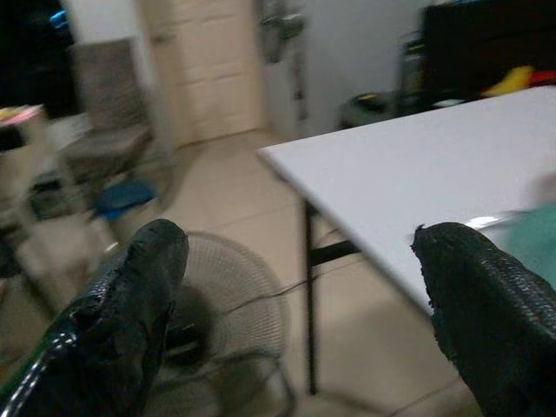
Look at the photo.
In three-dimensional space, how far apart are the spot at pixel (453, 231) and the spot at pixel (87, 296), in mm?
Approximately 82 millimetres.
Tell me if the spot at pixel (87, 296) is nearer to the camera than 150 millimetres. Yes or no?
Yes.
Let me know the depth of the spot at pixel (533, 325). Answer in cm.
Approximately 6.0 centimetres.
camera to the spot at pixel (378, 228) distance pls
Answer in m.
Approximately 0.397 metres.
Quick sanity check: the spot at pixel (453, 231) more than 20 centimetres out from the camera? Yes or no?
No.
